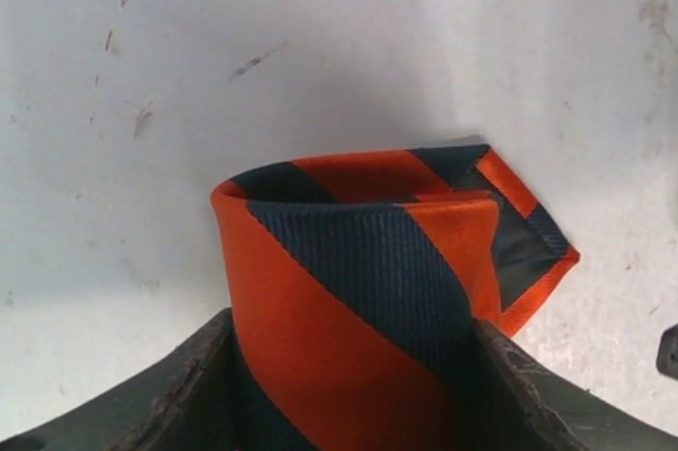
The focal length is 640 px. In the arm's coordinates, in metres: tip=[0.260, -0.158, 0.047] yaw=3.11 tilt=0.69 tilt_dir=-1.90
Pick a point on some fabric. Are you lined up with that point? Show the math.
Fabric: pixel (391, 244)
Where the gripper would land, going straight down: (356, 332)
Gap right in the image ≈ -0.002 m
Gap up in the image ≈ 0.029 m
Image right, in the arm's axes = (cos(yaw), sin(yaw)) = (cos(3.11), sin(3.11)) = (-1.000, 0.032)
Image up, in the arm's axes = (-sin(yaw), cos(yaw)) = (-0.032, -1.000)
Move = gap right × image right + gap up × image up = -0.002 × (-1.000, 0.032) + 0.029 × (-0.032, -1.000) = (0.001, -0.029) m
Target = tip + move = (0.260, -0.158) + (0.001, -0.029) = (0.261, -0.187) m
Length of the move = √(0.001² + (-0.029)²) = 0.029 m
Lined up (within 0.02 m)? 0.029 ≥ 0.02, so no
